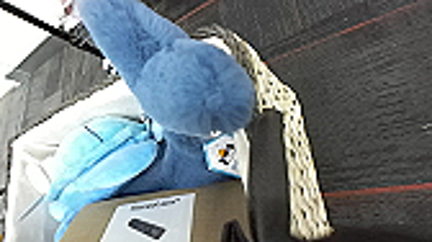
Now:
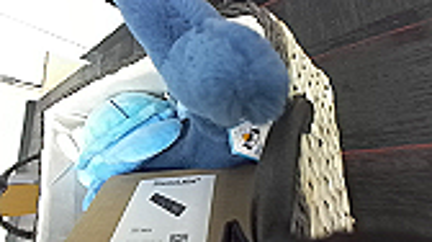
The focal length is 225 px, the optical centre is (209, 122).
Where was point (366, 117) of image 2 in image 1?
[318, 145]
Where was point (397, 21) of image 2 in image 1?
[347, 19]
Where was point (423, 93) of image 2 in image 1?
[388, 112]
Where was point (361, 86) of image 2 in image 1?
[309, 103]
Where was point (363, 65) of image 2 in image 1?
[310, 76]
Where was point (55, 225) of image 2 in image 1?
out of view
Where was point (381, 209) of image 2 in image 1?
out of view
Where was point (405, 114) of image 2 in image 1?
[368, 141]
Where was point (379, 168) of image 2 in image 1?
[341, 222]
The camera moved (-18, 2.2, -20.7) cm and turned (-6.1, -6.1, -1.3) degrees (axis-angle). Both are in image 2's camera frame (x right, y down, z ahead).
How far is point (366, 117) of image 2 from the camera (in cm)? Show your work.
Same point in image 1: (318, 145)
Lens distortion: small
With the camera's turn undone = (318, 145) rotated by (6.1, 6.1, 1.3) degrees = (348, 124)
Disparity in x = 348 - 366 = -18 px
Pixels from centre = 348 - 209 = 139 px
Depth = (focal length * move right - pixels from centre * move ahead) / disparity = (225 * (-18) - 139 * (-20.7)) / (-18) = (-4050 - (-2877.3)) / (-18) = -1172.7 / (-18) = 65.2 cm
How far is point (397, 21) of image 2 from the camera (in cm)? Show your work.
Same point in image 1: (347, 19)
Lens distortion: small
With the camera's turn undone = (347, 19) rotated by (6.1, 6.1, 1.3) degrees = (395, -17)
Disparity in y = -17 - 21 = -38 px
Pixels from centre = -17 - 122 = -139 px
Depth = (focal length * move down - pixels from centre * move ahead) / disparity = (225 * 2.2 - (-139) * (-20.7)) / (-38) = (495 - 2877.3) / (-38) = -2382.3 / (-38) = 62.7 cm
